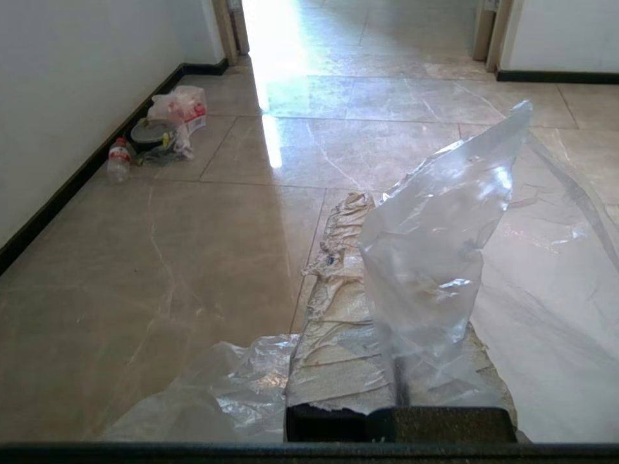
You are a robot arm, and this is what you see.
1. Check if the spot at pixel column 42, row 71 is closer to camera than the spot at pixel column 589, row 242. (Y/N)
N.
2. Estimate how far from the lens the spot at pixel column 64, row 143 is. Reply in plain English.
Approximately 128.3 cm.
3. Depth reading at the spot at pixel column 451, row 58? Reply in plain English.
187.2 cm from the camera.
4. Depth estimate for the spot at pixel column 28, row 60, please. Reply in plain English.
114.2 cm from the camera.
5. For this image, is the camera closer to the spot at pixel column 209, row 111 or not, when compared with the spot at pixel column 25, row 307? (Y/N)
N.
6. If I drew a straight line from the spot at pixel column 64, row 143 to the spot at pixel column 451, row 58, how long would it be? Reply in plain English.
It's about 158.8 cm.
